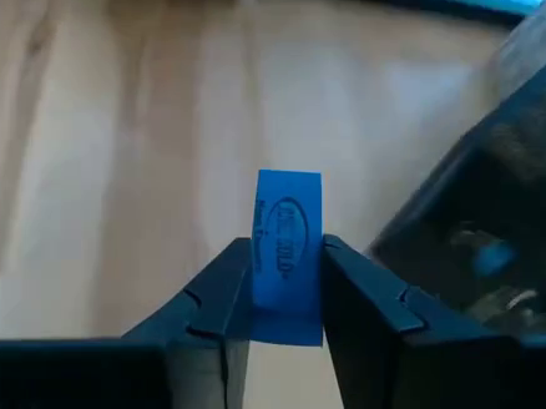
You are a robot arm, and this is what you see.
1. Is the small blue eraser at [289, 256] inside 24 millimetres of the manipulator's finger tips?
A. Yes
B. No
A. Yes
